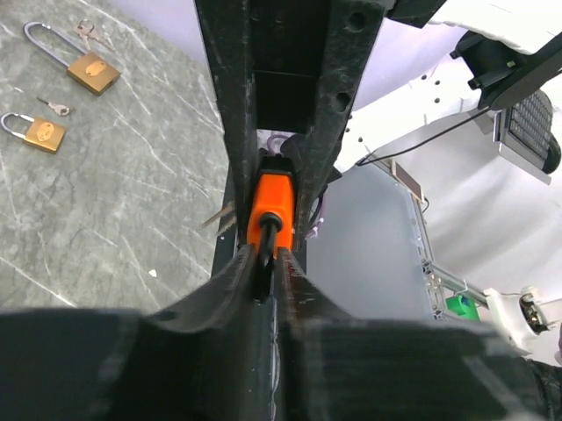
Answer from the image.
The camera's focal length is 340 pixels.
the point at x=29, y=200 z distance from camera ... 348 millimetres
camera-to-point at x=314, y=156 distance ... 163 millimetres
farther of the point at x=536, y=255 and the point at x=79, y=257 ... the point at x=536, y=255
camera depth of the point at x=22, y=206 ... 341 millimetres
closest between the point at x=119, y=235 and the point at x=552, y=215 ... the point at x=119, y=235
